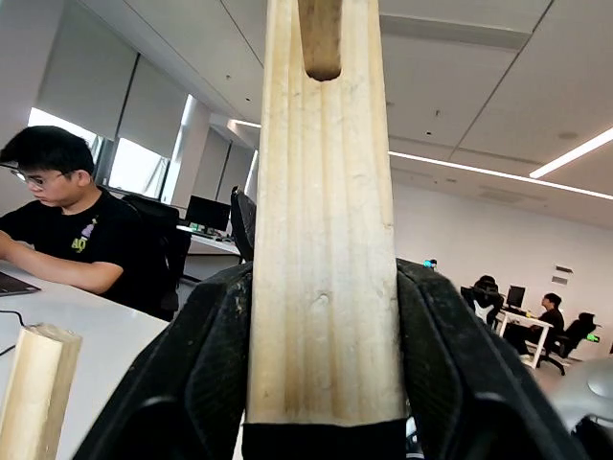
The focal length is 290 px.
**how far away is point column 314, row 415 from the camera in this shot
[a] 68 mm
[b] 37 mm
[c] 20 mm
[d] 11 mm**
a

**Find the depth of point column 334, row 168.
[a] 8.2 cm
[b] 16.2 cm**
a

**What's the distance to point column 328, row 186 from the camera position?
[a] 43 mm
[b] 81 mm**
b

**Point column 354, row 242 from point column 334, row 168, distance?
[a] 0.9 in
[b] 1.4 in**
a

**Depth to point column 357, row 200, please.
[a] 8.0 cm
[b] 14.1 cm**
a

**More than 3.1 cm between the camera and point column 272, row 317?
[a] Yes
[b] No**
a

